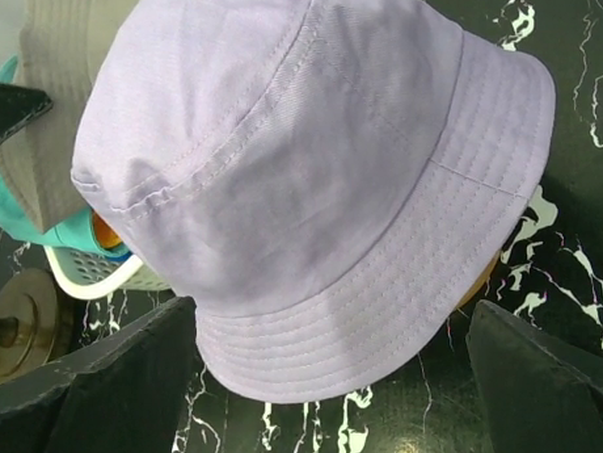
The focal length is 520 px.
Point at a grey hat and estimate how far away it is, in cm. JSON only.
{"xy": [317, 155], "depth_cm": 19.0}
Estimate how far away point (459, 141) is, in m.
0.223
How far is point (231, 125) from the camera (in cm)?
17.6
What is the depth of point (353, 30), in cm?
18.6
